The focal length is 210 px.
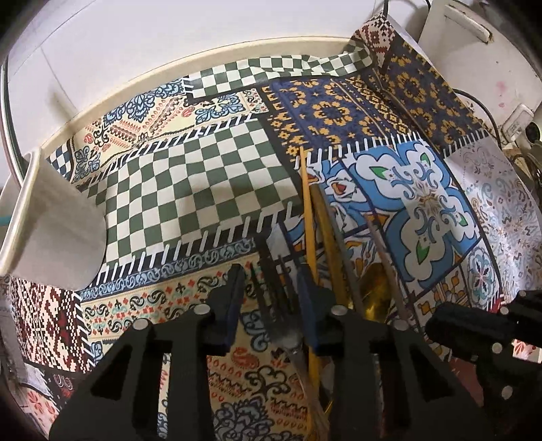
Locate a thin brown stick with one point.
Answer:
(383, 254)

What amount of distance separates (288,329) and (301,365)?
0.087 ft

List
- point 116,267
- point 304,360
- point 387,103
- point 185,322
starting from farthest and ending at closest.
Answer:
point 387,103, point 116,267, point 304,360, point 185,322

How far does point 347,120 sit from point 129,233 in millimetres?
225

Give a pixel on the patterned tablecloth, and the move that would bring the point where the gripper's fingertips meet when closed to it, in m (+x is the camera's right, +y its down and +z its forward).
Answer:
(203,176), offset (-0.053, -0.068, 0.025)

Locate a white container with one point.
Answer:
(51, 221)

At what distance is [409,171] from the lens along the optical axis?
163 millimetres

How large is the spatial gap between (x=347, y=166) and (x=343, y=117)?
6.7 cm

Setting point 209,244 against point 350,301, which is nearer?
point 350,301

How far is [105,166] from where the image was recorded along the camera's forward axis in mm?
164

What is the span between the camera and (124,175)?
15.9 cm

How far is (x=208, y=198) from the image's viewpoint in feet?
0.488

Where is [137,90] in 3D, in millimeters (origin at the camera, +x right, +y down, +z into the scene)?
(-160, -152, 175)

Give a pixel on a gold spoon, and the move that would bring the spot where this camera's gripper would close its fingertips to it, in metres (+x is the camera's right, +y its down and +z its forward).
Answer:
(373, 292), offset (0.063, 0.010, -0.019)

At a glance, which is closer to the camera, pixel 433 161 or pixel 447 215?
pixel 447 215

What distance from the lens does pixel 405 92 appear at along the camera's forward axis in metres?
0.177

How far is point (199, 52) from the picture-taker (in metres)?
0.181

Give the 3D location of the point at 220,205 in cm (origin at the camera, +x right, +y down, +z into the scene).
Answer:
(-3.7, -0.9, 14.7)

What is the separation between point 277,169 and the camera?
0.520ft

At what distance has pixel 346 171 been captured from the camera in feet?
0.522

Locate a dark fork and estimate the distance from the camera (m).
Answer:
(274, 282), 0.127 m

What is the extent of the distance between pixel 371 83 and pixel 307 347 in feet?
1.013
